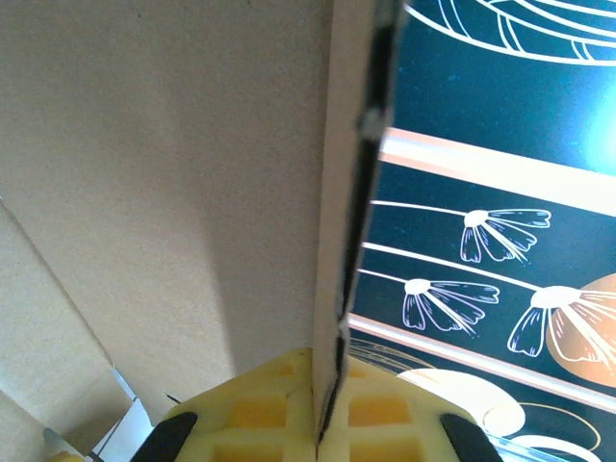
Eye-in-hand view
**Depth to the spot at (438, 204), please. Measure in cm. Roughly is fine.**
45 cm, roughly.

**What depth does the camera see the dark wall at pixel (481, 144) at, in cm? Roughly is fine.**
Approximately 38 cm.

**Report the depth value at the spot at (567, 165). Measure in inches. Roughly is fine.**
Estimated at 15 in.

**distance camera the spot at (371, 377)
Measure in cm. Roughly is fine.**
8 cm.

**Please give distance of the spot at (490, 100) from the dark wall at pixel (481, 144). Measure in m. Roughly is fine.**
Around 0.05 m, point to point.

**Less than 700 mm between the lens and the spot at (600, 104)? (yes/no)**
Yes

